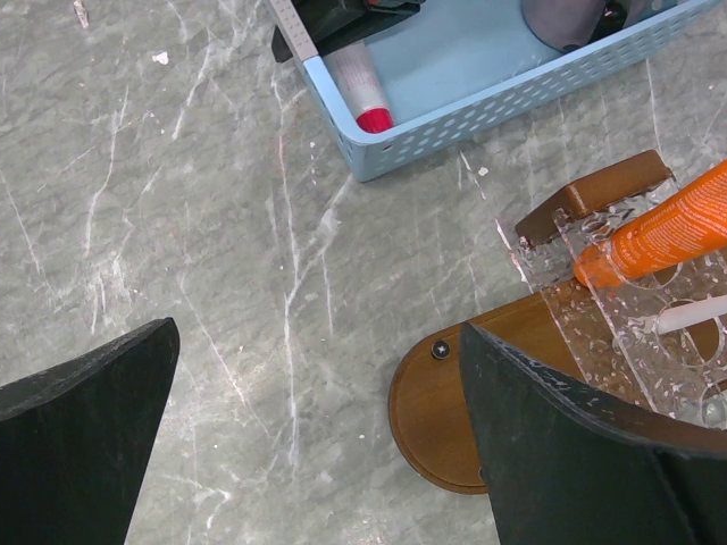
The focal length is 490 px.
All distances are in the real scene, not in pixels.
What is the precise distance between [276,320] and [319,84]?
0.154 m

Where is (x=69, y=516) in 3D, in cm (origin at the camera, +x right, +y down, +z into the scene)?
(-5.4, 4.5, 8.7)

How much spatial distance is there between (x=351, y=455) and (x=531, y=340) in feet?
0.451

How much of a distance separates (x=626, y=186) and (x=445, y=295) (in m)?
0.130

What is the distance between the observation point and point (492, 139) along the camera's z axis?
0.376 meters

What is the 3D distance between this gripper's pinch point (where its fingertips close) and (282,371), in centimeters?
18.8

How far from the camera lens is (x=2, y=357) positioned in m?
0.312

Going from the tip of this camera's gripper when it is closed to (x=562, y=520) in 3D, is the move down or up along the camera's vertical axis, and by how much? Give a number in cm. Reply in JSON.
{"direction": "down", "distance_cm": 2.3}

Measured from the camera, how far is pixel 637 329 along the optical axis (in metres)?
0.266

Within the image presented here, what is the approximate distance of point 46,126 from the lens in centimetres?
34.8

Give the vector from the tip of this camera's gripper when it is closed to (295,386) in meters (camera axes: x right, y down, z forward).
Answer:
(-0.031, 0.058, 0.176)

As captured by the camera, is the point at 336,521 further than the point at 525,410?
Yes

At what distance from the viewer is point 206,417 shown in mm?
315

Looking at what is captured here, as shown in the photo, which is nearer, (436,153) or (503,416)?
(503,416)

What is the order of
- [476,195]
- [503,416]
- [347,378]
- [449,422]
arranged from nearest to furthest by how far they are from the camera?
1. [503,416]
2. [449,422]
3. [347,378]
4. [476,195]

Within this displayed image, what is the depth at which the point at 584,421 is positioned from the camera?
79mm

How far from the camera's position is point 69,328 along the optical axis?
1.048ft

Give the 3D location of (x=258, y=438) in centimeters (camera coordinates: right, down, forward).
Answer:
(-6.9, 10.9, 31.6)

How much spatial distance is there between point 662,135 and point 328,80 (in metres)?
0.270

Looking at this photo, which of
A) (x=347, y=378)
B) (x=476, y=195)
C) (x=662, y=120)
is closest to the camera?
(x=347, y=378)

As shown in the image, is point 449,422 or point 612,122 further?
point 612,122

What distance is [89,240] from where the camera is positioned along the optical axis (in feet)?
1.094

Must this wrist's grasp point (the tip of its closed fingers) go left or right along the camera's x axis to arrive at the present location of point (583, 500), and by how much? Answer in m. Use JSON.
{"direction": "right", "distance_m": 0.048}

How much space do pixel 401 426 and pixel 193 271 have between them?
17.3cm

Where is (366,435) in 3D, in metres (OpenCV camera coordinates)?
(0.002, 0.107, 0.322)

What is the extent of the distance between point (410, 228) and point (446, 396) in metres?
0.120

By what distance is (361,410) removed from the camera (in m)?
0.325
